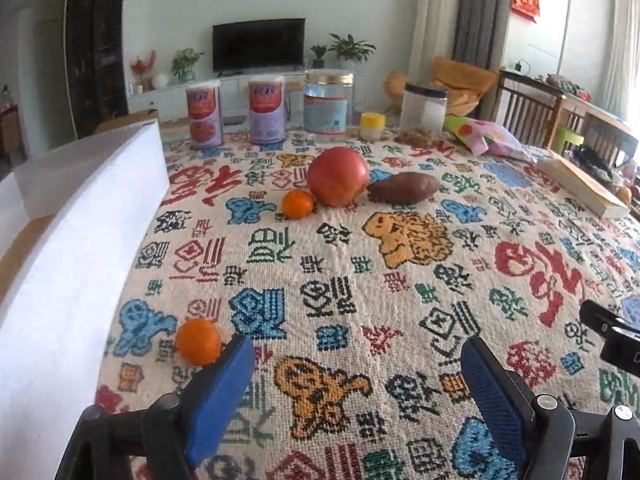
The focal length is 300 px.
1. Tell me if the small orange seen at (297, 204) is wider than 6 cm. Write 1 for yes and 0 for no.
0
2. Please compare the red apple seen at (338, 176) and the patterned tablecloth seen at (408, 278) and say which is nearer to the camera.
It's the patterned tablecloth.
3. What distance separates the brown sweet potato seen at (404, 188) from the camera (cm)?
About 33.5 cm.
